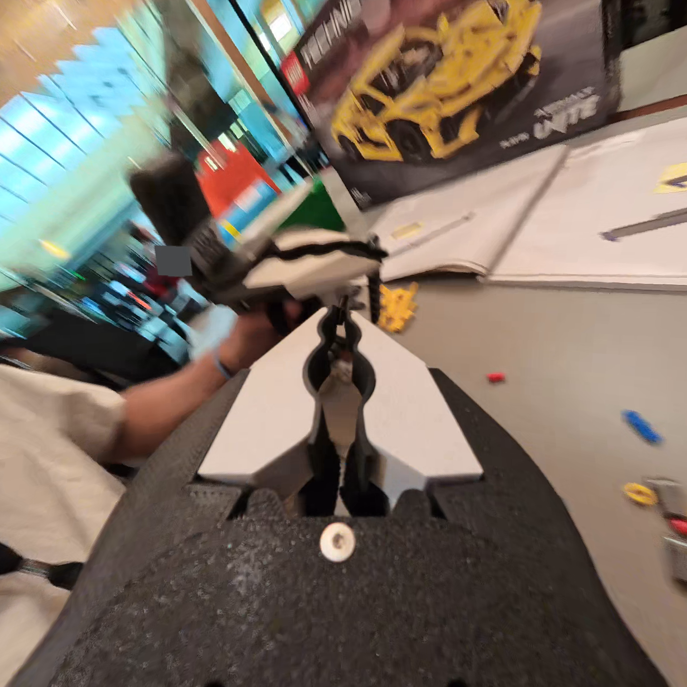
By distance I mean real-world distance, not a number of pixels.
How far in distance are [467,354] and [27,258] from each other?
273.07 inches

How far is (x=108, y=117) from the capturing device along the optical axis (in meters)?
4.518

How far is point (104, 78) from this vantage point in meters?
4.292

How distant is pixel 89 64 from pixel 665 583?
6897mm

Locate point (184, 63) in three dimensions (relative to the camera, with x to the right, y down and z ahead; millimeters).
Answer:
(-2468, -4354, 4482)

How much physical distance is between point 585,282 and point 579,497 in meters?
0.149

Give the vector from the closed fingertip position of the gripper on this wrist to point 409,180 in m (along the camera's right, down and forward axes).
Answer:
(0.110, -0.257, 0.328)

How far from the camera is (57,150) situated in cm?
439.6

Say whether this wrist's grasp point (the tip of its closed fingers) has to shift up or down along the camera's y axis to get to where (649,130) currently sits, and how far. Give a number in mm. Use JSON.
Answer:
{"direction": "up", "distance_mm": 176}

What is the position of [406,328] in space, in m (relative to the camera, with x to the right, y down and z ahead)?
(0.065, -0.015, 0.300)

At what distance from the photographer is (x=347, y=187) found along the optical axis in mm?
559

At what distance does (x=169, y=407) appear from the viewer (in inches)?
13.98

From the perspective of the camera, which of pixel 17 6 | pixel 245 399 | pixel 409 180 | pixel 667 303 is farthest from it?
pixel 17 6

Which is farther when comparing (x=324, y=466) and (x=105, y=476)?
(x=105, y=476)

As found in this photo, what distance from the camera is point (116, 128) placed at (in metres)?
4.606

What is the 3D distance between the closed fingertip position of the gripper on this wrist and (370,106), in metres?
0.426

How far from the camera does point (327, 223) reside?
1.888 ft

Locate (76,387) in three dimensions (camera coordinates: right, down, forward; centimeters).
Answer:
(-31.7, 5.2, 34.2)

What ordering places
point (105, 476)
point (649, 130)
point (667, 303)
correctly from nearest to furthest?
point (667, 303), point (649, 130), point (105, 476)

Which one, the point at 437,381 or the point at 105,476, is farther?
the point at 105,476

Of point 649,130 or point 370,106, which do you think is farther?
point 370,106

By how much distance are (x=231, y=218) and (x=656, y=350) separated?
4.318 ft

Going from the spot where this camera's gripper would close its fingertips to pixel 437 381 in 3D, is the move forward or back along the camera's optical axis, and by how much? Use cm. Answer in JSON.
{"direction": "back", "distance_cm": 6.2}

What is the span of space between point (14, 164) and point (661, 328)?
699.6 cm

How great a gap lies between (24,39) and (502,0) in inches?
223.24

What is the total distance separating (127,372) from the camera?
115.9 cm

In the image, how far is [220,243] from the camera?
260 mm
